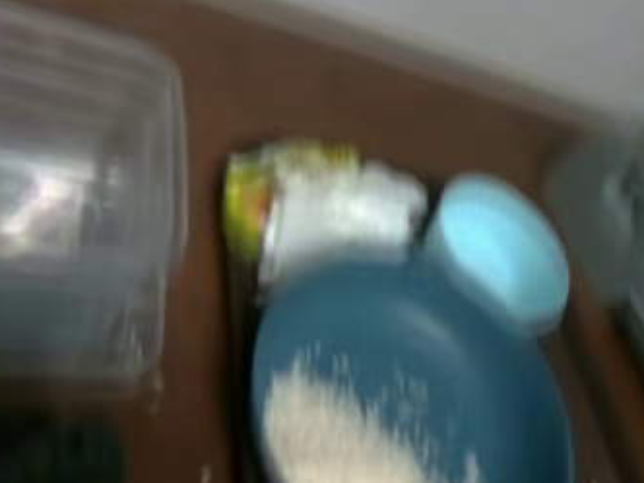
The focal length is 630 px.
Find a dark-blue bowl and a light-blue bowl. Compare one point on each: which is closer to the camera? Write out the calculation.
Dark-blue bowl: pixel (375, 313), depth: about 41.5 cm
Light-blue bowl: pixel (491, 241), depth: about 52.1 cm
Depths: 41.5 < 52.1
Answer: dark-blue bowl
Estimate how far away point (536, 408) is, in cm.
40.3
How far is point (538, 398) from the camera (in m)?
0.404
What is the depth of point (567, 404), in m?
0.469
